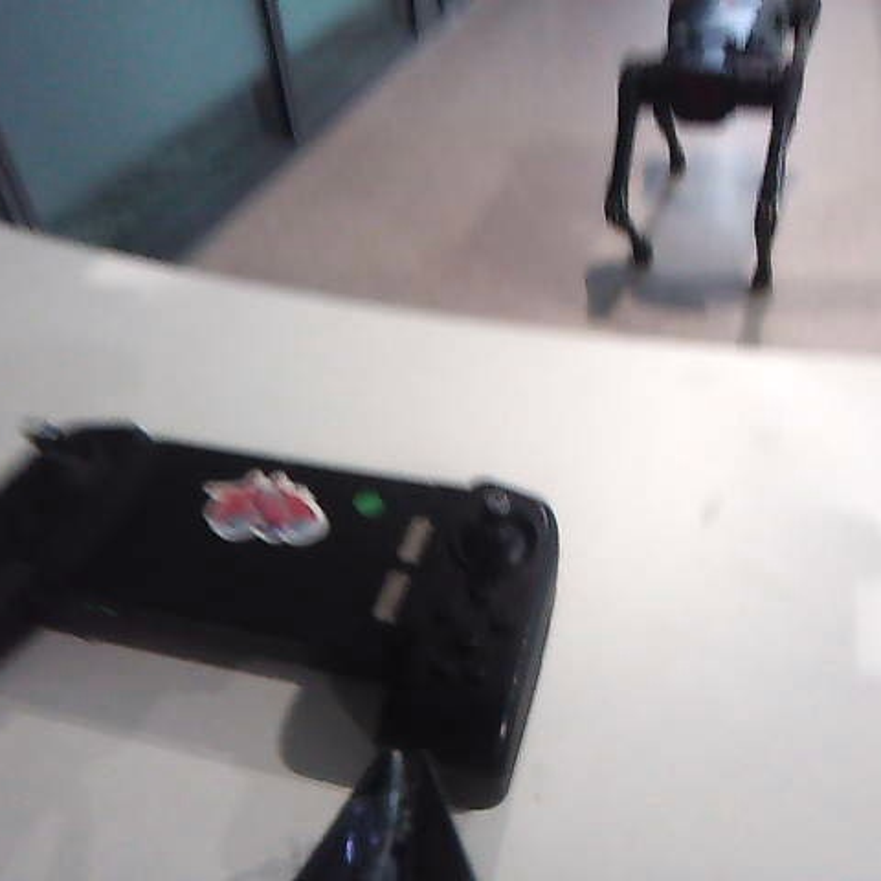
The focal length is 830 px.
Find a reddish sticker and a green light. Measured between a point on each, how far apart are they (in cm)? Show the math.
Reddish sticker: at (272, 509), depth ~ 31.3 cm
Green light: at (366, 500), depth ~ 31.5 cm
Offset across the image ~ 3.5 cm
Depth offset = 31.5 - 31.3 = 0.2 cm
Total distance = sqrt(offset across the image**2 + depth offset**2) = sqrt(3.5**2 + 0.2**2) = 3.5 cm
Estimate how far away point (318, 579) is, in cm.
28.9
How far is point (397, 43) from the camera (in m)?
2.877
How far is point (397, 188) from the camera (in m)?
2.175
